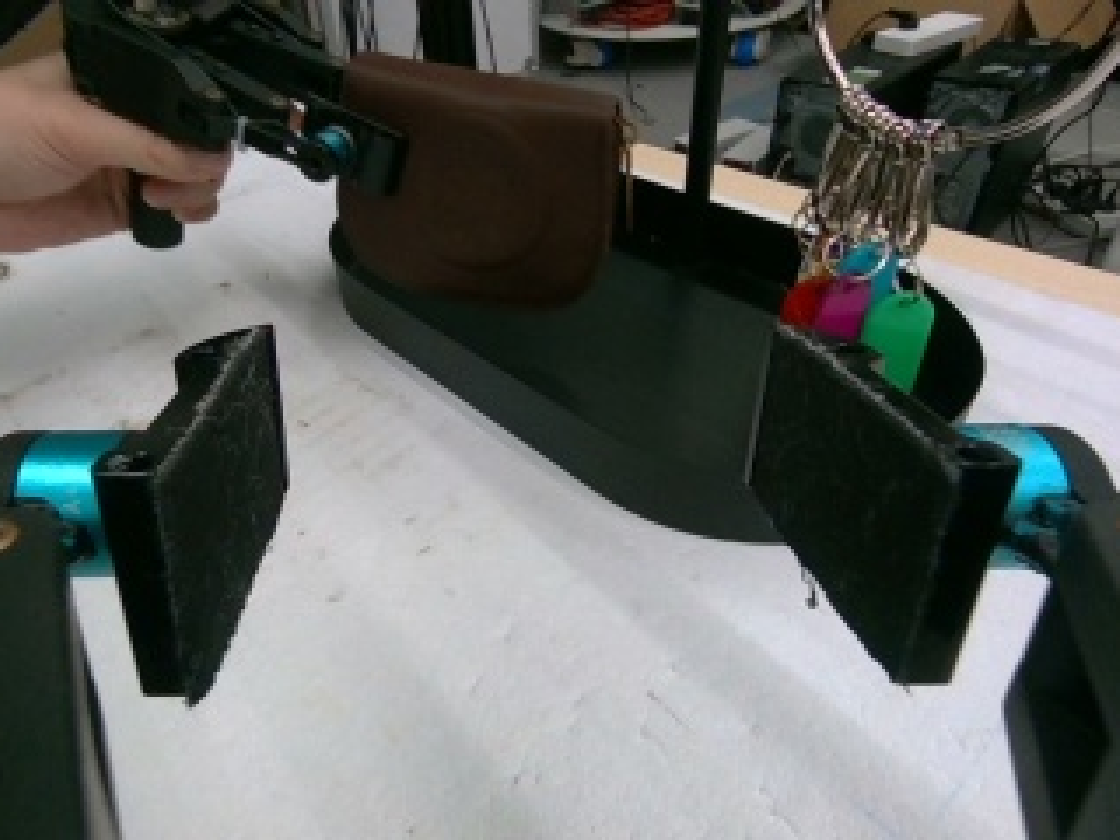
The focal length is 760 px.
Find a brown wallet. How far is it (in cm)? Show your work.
Pixel: (488, 232)
Edge pixels: (454, 297), (492, 76)
Size in the image = sqrt((492 - 454)^2 + (297 - 76)^2) = 224 px
Actual size ≈ 8.4 cm
Depth = focal length * actual size / size in the image = 760 * 8.4 / 224 = 28.5 cm
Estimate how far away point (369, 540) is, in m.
0.257
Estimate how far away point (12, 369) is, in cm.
36.3
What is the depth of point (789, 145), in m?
1.477
